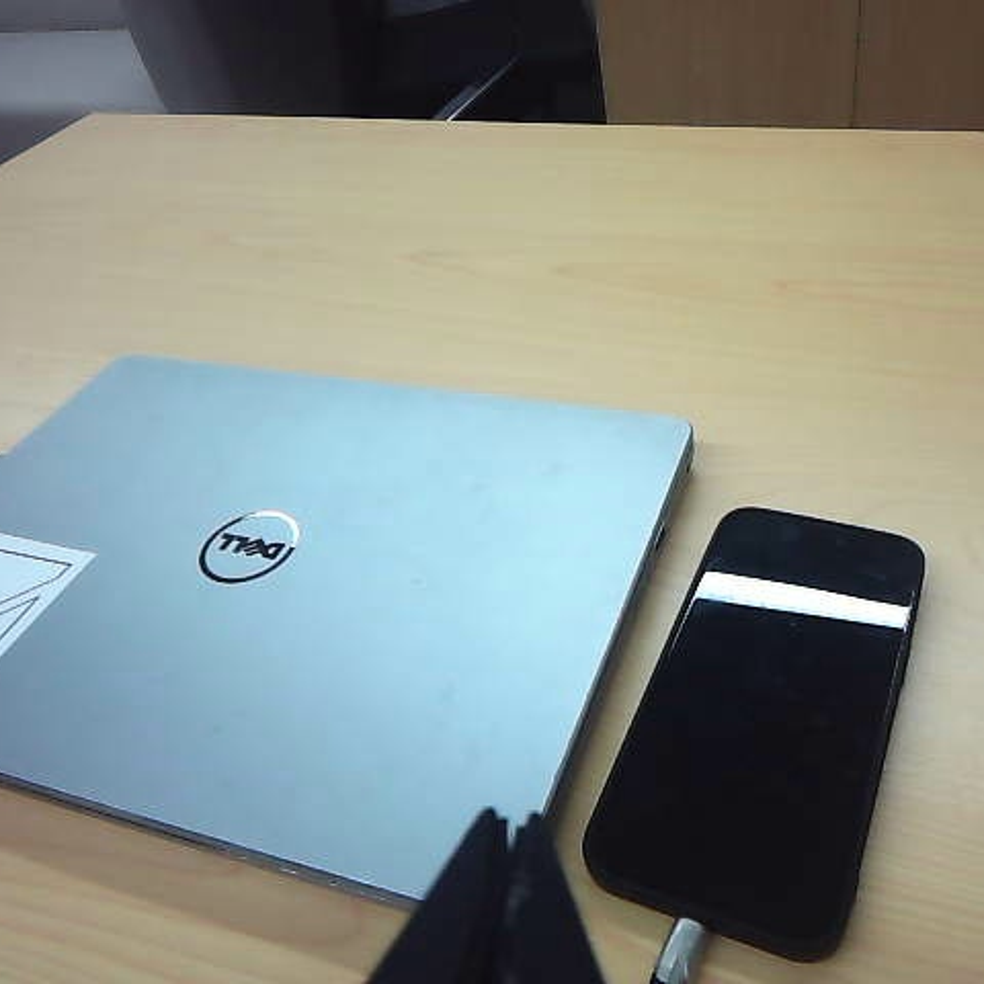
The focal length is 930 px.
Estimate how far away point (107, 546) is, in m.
0.393
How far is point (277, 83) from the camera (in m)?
2.132
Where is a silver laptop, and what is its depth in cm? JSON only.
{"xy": [329, 644], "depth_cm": 34.1}
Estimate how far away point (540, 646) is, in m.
0.329
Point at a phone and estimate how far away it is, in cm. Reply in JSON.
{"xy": [734, 810], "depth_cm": 28.6}
